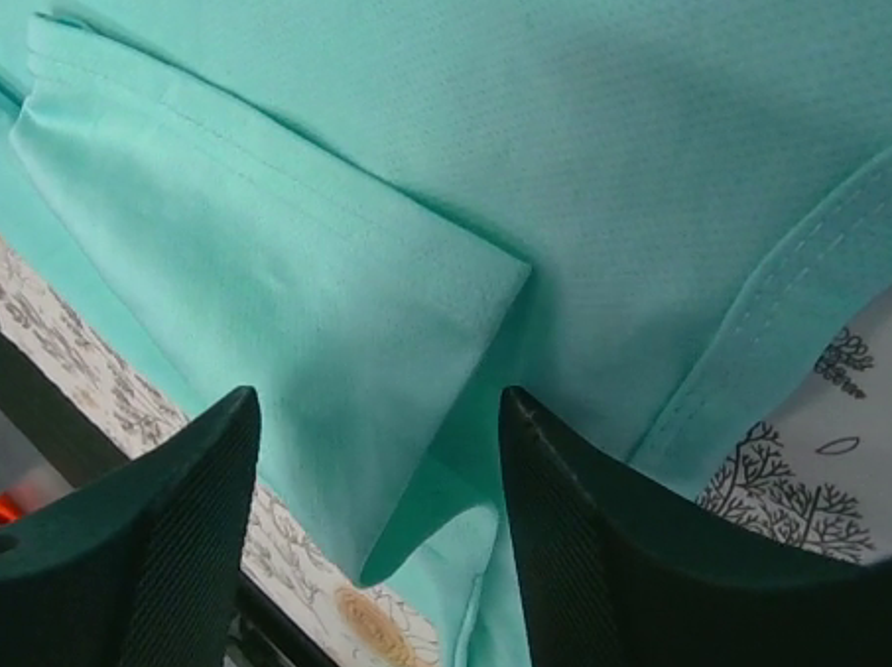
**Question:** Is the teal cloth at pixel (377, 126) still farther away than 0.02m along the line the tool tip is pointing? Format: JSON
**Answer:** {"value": true}

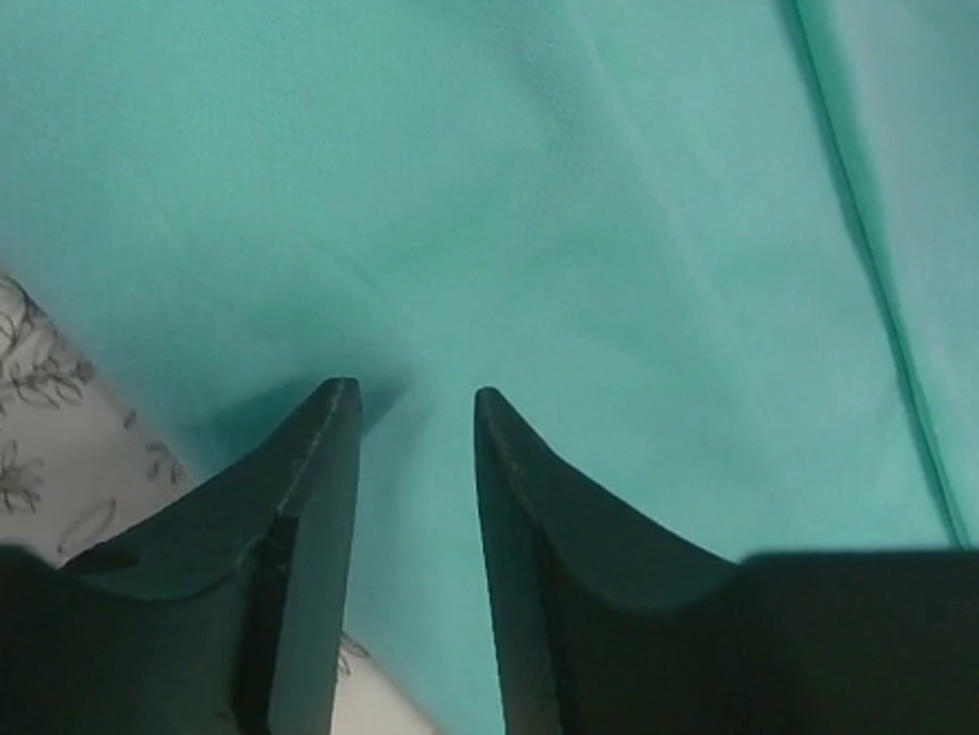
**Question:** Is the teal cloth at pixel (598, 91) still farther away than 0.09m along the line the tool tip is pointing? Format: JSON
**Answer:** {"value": false}

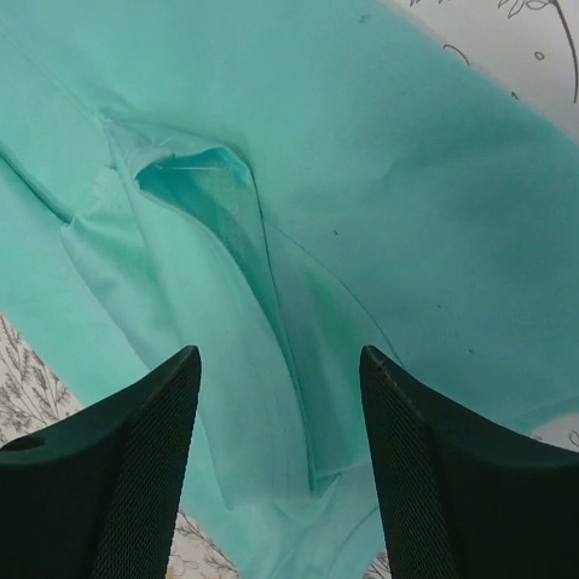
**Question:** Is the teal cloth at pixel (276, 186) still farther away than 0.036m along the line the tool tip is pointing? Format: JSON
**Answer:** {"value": true}

